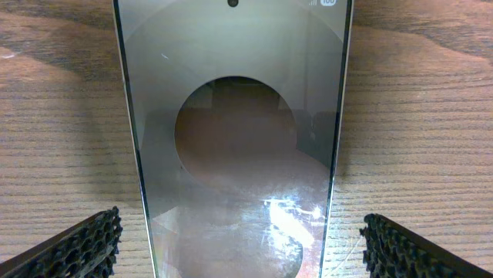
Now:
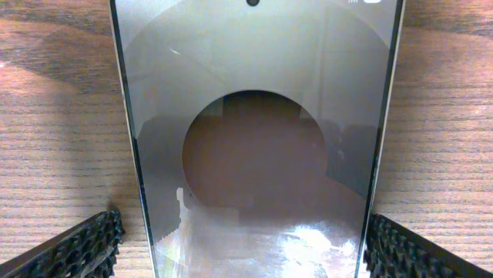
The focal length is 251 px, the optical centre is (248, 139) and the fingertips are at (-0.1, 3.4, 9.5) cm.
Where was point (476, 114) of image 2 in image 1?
[418, 98]
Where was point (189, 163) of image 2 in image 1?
[182, 141]
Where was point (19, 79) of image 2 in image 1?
[28, 68]
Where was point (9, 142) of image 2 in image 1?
[17, 125]
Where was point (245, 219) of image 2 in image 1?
[230, 189]
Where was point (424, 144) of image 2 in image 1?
[378, 123]
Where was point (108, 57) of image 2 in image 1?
[110, 49]
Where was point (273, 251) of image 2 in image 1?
[254, 217]
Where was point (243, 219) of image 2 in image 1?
[227, 189]
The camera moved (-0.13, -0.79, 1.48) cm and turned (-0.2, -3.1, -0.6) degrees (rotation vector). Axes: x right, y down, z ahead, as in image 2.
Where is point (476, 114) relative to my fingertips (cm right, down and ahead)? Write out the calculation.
In image 1: (418, 98)
Lens distortion: small
Corrected for the turn = (418, 98) rotated by (0.2, 3.1, 0.6) degrees = (439, 97)
Shift in x = 439 − 476 = -37 px
Pixels from centre = 439 − 248 = 191 px
Depth = (focal length × move right − pixels from centre × move ahead) / shift = (251 × (-0.13) − 191 × 1.48) / (-37) = (-32.63 − 282.68) / (-37) = -315.31 / (-37) = 8.5 cm
Right of the camera ≈ 7.9 cm
Down from the camera ≈ -0.9 cm
Offset = (right, down, depth) − fingertips = (7.9, -0.9, 8.5) − (-0.1, 3.4, 9.5) = (8.0, -4.3, -1.0) cm
If I closed now, would that point be between the fingertips? no
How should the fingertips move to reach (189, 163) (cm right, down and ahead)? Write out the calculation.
In image 1: (182, 141)
Lens distortion: small
Corrected for the turn = (182, 141) rotated by (0.2, 3.1, 0.6) degrees = (196, 139)
Shift in y = 139 − 163 = -24 px
Pixels from centre = 139 − 139 = 0 px
Depth = (focal length × move down − pixels from centre × move ahead) / shift = (251 × (-0.79) − 0 × 1.48) / (-24) = (-198.29 − 0) / (-24) = -198.29 / (-24) = 8.3 cm
Right of the camera = (x − centre x) × depth / focal length = (189 − 248) × 8.3 / 251 = -2.0 cm
Down from the camera = (y − centre y) × depth / focal length = (163 − 139) × 8.3 / 251 = 0.8 cm
Offset = (right, down, depth) − fingertips = (-2.0, 0.8, 8.3) − (-0.1, 3.4, 9.5) = (-1.9, -2.6, -1.2) cm
If I closed now, would that point be between the fingertips? no
